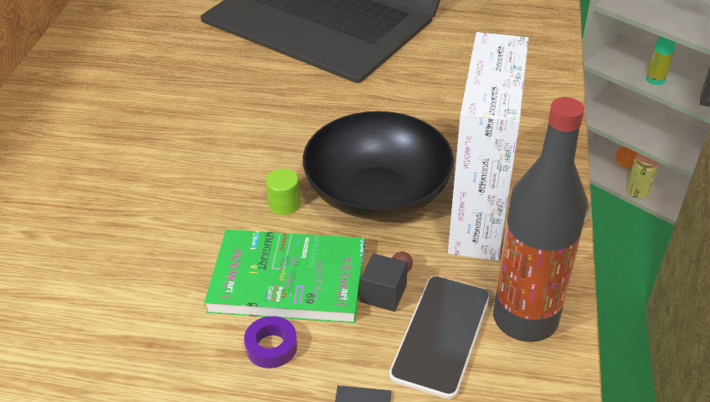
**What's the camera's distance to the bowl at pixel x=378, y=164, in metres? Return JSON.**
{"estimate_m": 1.165}

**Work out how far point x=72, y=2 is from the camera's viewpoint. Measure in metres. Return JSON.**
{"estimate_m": 1.503}

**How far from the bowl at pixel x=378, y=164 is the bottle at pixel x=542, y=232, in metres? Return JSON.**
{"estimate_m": 0.378}

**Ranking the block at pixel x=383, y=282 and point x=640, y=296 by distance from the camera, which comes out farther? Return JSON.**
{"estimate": "point x=640, y=296"}

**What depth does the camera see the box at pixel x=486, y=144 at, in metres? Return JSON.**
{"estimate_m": 0.918}

